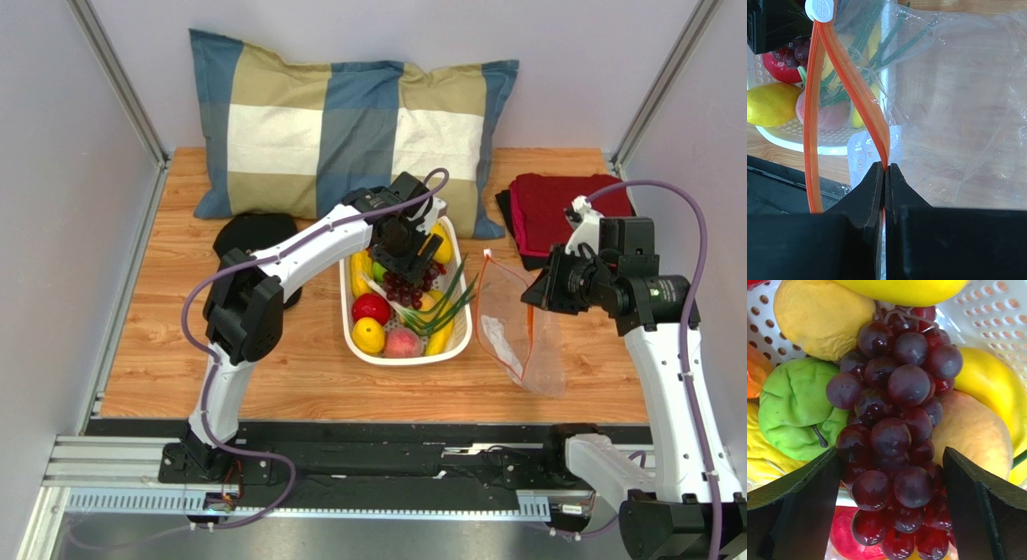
(1) Distance, please: fingertips to the grapes at (899, 426).
Solution: About 35 mm from the grapes at (899, 426).
